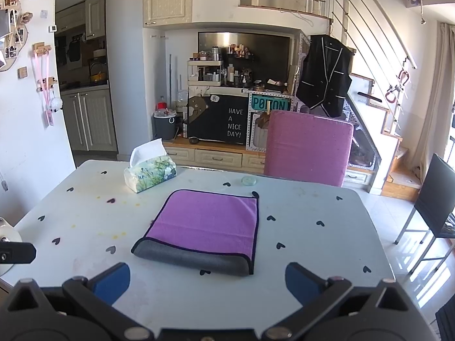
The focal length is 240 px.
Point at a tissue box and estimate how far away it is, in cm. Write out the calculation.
Location: (155, 171)
Edge pixels: (125, 183), (174, 163)
Span in pixels = √((174 - 125)² + (183 - 163)²) = 53 px
Actual span ≈ 19.0 cm
Distance from the camera = focal length × actual span / span in pixels = 240 × 19.0 / 53 = 86.0 cm
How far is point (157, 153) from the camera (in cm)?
85.8
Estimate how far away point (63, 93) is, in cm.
229.9
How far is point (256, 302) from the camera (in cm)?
48.1
